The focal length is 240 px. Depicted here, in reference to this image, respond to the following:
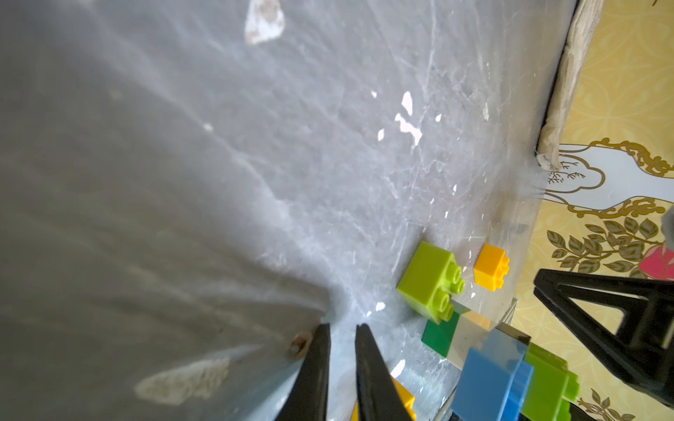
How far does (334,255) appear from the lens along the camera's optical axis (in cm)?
9.1

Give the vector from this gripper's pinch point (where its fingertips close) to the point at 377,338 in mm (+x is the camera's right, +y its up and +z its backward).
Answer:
(21, -18, -35)

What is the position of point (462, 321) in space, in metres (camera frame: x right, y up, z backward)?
(0.082, -0.071, -0.155)

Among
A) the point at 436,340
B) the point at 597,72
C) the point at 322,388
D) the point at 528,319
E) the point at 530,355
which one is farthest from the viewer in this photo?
the point at 528,319

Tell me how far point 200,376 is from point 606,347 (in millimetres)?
251

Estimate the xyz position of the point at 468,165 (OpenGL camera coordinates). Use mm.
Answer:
(91, 27, -166)

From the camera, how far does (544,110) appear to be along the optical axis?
0.313 metres

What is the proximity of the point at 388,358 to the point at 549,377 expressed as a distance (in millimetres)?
90

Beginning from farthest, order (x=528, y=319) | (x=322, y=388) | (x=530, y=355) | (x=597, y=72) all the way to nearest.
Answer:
(x=528, y=319) > (x=597, y=72) > (x=530, y=355) > (x=322, y=388)

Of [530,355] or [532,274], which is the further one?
[532,274]

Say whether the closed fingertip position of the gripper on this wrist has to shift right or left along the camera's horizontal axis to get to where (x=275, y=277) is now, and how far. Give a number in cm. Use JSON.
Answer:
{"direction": "left", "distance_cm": 2.0}

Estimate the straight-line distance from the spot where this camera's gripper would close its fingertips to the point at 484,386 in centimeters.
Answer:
8.1

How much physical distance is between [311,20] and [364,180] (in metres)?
0.051

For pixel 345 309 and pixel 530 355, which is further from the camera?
pixel 530 355

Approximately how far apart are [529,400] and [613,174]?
618 mm

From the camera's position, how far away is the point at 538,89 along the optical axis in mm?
265

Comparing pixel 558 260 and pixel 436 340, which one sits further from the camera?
pixel 558 260

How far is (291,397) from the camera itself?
6.1 cm

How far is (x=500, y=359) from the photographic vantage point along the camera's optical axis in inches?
4.73

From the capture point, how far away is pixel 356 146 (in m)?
0.086

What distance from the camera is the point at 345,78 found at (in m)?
0.076

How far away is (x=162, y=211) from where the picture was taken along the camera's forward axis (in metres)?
0.050

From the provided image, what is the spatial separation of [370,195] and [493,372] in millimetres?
103

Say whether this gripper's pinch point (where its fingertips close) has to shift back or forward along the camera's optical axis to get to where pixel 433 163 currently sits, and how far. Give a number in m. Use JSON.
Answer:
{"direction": "forward", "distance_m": 0.034}

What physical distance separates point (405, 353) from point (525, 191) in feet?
1.040

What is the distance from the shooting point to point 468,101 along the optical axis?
0.468ft

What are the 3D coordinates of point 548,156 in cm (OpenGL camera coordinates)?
(30.6, 6.7, -34.2)
